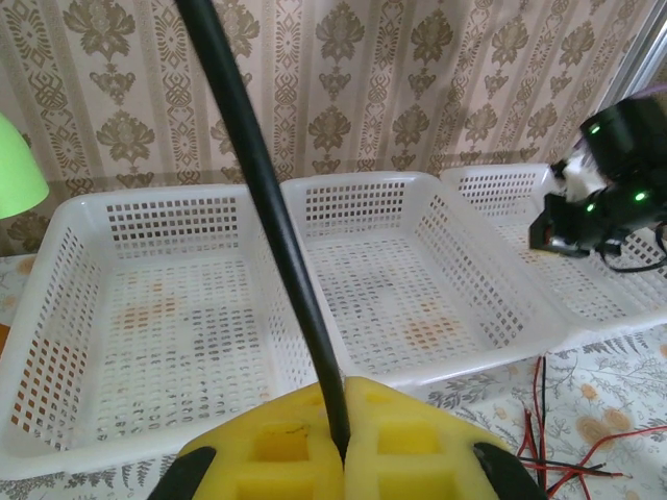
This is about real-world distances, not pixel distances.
Question: How far is the spot at <262, 43> away from the spot at <117, 400>?
Answer: About 448 mm.

Question: Is the distance from the camera to the spot at <359, 251> smaller than the distance from the camera to the spot at <141, 252>?
Answer: No.

Question: Could you work out the distance between the spot at <467, 411> and the spot at <561, 17>?
Answer: About 608 mm.

Question: Camera-to-spot at <262, 43> range?
Answer: About 510 mm.

Question: Work out which of the spot at <117, 400> and the spot at <561, 17> is closer to the camera.
Answer: The spot at <117, 400>.

Question: Would the spot at <467, 411> be farther from the viewpoint than the spot at <515, 233>?
Answer: No.

Question: If you stretched a string from the spot at <515, 233> straight to the spot at <359, 251>, how long would it be?
Answer: About 305 mm.

